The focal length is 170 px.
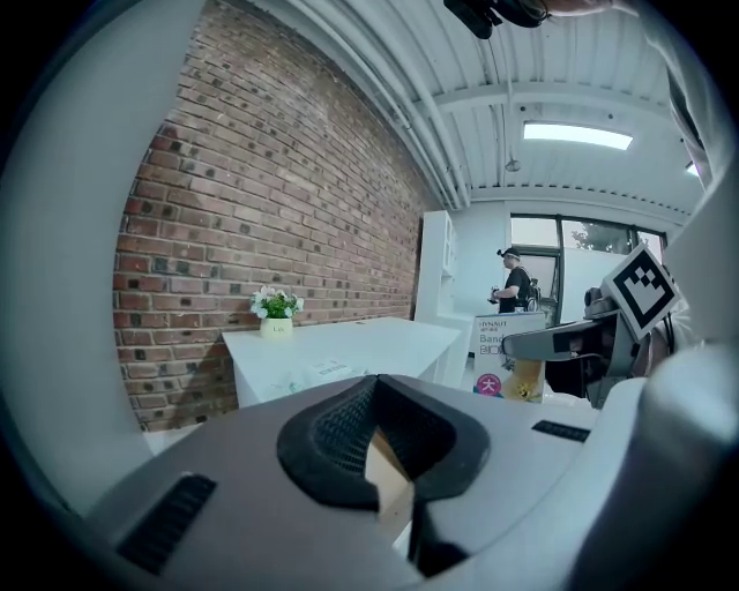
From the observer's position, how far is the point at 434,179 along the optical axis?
1.937 m

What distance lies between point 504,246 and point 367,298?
247.1cm

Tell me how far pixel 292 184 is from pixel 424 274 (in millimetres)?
1460

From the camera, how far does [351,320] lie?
1.119 metres

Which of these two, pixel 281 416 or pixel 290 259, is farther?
pixel 290 259

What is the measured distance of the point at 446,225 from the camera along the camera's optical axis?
5.501 ft

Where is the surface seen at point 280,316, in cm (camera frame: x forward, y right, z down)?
(58.0, -32.4, 8.0)

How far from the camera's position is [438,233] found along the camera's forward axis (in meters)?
1.708

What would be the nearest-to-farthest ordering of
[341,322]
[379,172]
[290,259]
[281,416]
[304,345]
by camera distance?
[281,416] → [304,345] → [290,259] → [341,322] → [379,172]

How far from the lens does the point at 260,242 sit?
612 millimetres

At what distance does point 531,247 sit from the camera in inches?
86.79

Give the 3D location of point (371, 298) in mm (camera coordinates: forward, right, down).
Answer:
(1267, 1, 29)

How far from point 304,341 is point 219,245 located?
464mm

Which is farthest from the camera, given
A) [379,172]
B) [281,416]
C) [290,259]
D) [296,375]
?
[379,172]

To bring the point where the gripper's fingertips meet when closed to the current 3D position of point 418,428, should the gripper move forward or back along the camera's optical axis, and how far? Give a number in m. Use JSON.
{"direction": "back", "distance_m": 0.038}

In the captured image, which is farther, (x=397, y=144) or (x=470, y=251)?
(x=470, y=251)

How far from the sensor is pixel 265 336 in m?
0.568

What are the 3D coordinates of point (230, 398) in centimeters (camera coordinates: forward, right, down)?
(53.8, -57.5, 42.8)

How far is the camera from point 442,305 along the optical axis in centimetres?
195.7

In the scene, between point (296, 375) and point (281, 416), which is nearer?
point (281, 416)

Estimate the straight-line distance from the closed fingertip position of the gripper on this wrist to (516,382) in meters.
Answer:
0.197

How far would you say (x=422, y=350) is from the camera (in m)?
0.673

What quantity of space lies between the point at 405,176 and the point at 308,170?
3.776 ft

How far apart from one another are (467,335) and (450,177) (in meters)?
2.026

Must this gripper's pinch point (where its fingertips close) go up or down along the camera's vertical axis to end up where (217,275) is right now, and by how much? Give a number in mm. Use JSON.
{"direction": "up", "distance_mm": 121}

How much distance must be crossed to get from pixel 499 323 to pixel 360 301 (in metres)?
1.013

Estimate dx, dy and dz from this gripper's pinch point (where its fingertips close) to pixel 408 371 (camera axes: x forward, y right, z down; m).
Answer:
(0.360, 0.098, 0.166)
